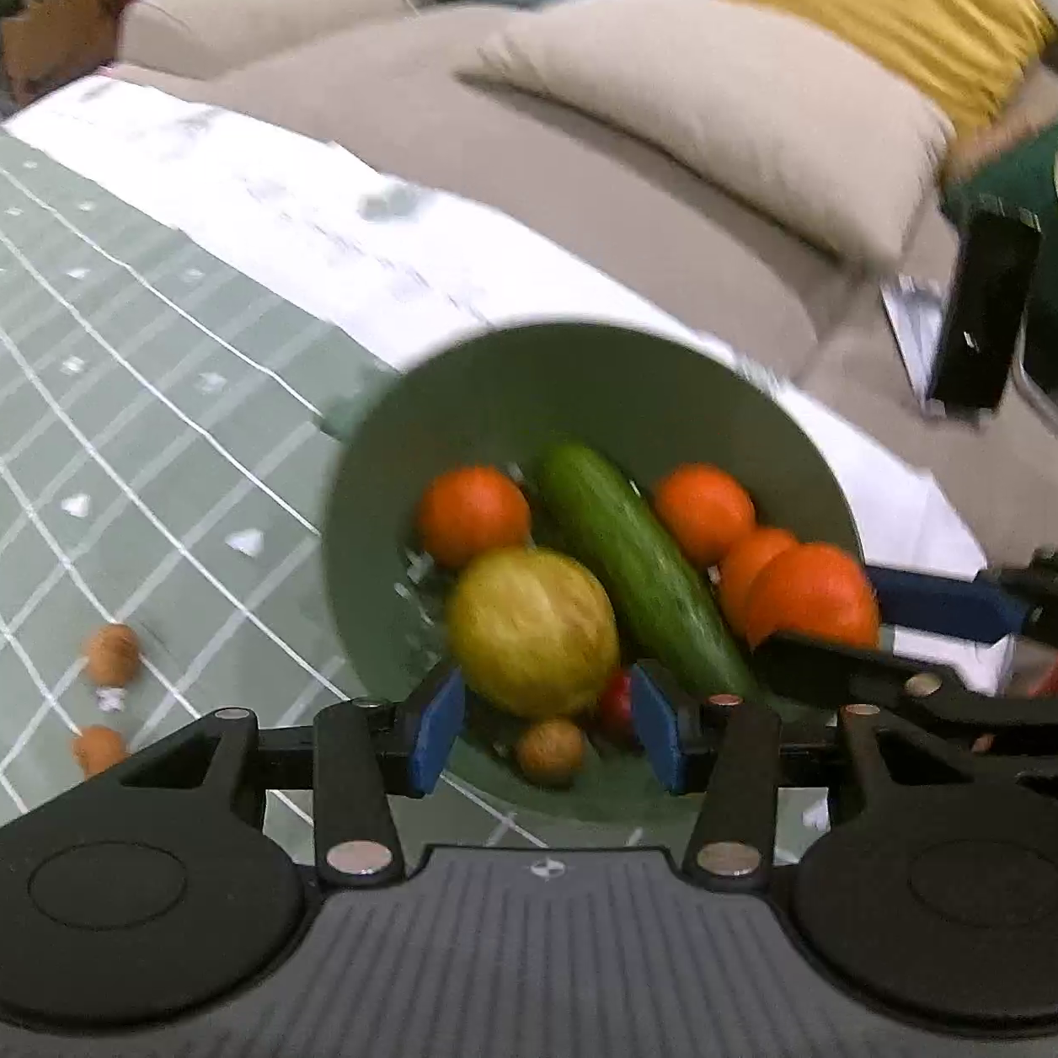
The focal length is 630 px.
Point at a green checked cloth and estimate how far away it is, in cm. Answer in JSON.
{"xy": [38, 385], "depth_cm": 28.6}
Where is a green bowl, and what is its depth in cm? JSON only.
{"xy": [594, 368], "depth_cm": 26.7}
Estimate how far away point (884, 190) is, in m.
0.400
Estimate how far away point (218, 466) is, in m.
0.282
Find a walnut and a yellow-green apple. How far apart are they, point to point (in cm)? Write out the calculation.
Walnut: pixel (549, 751), depth ≈ 21.5 cm
Yellow-green apple: pixel (535, 633), depth ≈ 20.7 cm
Gap across the image ≈ 4.5 cm
Depth gap = 21.5 − 20.7 = 0.8 cm
Straight-line distance = √(gap across the image² + depth gap²) = √(4.5² + 0.8²) = 4.6 cm
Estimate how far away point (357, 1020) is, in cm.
3.8
